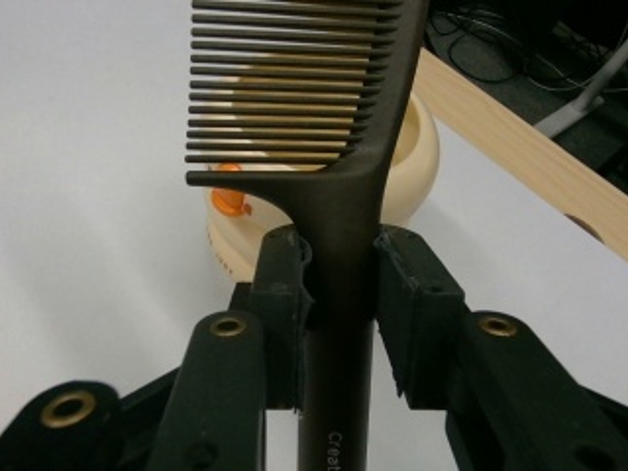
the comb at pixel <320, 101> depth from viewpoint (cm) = 7.9
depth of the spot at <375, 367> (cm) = 21.9
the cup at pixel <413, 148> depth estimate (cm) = 17.0
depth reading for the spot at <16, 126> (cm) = 26.7
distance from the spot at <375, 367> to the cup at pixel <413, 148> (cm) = 11.4
